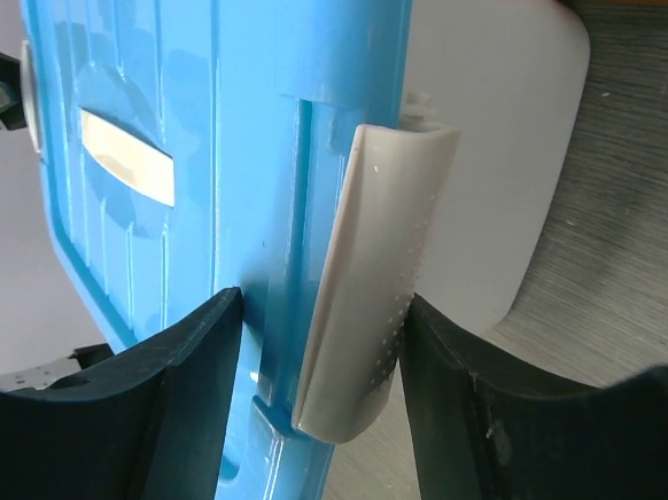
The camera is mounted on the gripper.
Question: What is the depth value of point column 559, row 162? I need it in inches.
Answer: 9.0

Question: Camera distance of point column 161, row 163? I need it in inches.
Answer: 7.0

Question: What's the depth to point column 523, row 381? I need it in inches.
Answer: 2.8

